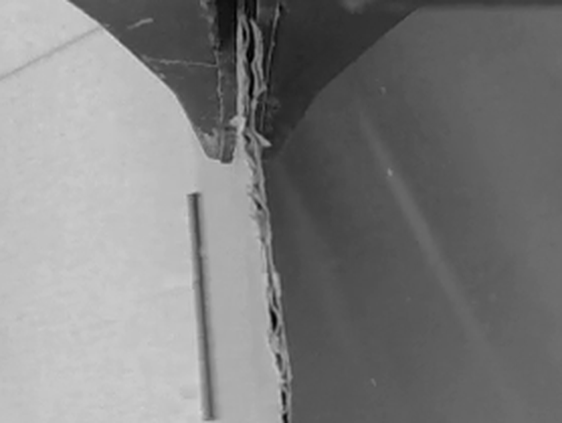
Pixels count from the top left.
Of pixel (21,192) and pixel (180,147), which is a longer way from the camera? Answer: pixel (21,192)
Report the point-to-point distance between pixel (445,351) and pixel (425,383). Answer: 1.6 centimetres
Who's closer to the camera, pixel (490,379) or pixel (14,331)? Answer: pixel (14,331)
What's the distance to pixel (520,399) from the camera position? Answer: 27.8 centimetres
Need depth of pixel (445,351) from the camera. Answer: 28.1 centimetres
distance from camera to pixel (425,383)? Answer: 28.7 centimetres
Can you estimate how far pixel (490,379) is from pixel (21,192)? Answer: 17.0 centimetres
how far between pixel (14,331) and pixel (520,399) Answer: 17.3 centimetres
